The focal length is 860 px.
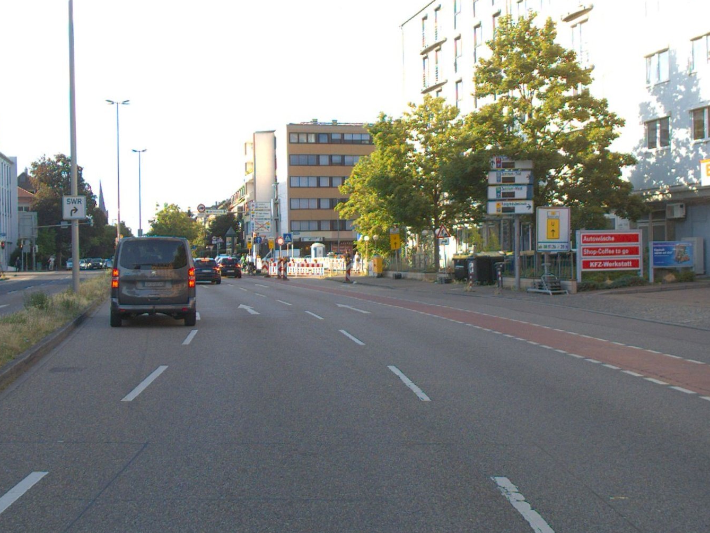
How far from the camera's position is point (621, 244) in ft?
107

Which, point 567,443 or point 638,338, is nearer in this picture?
point 567,443

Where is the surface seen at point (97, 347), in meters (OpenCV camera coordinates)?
(-4.25, 1.28, 13.95)

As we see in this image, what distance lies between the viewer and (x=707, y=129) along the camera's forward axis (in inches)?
1383

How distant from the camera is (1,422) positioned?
781 centimetres

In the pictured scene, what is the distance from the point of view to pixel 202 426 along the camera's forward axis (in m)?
7.69

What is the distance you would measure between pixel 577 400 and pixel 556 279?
23.3 metres

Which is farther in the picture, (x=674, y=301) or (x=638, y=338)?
(x=674, y=301)

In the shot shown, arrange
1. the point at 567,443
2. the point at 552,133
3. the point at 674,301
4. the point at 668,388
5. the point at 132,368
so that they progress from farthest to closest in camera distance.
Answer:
the point at 552,133, the point at 674,301, the point at 132,368, the point at 668,388, the point at 567,443

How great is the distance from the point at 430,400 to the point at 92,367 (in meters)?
5.02

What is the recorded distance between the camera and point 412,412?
27.5 ft

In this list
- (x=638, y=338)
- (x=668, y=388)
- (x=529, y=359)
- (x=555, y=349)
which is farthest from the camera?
(x=638, y=338)

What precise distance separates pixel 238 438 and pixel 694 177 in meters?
32.7

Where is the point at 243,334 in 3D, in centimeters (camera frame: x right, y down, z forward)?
(-217, 125, 1650)

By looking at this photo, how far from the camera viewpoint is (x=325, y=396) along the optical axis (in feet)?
30.5

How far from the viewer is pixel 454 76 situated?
58.4 metres

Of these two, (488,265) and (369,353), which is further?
(488,265)

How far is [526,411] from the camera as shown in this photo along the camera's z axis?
857 cm

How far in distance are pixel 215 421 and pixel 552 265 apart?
30.7m

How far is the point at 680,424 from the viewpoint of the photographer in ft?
26.4

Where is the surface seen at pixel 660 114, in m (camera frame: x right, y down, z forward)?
(13.11, -6.23, 37.48)

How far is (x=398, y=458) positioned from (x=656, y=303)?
19.5 meters

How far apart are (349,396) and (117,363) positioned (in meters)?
4.18
